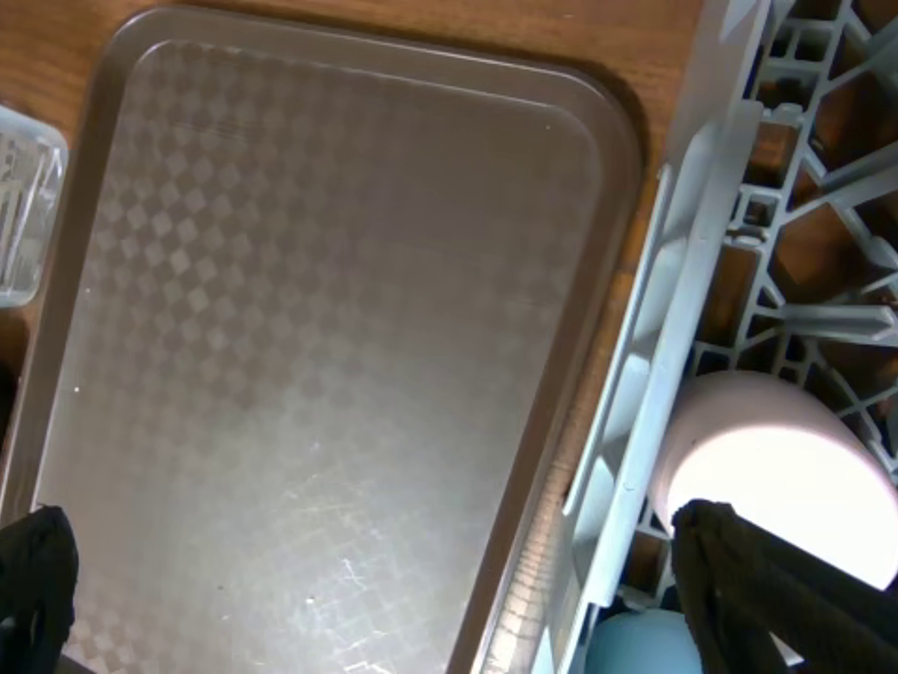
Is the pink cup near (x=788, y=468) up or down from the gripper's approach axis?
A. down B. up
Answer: A
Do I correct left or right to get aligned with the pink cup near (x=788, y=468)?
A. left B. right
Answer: B
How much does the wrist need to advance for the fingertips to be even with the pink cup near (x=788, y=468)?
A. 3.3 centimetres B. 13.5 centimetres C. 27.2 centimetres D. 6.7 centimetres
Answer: D
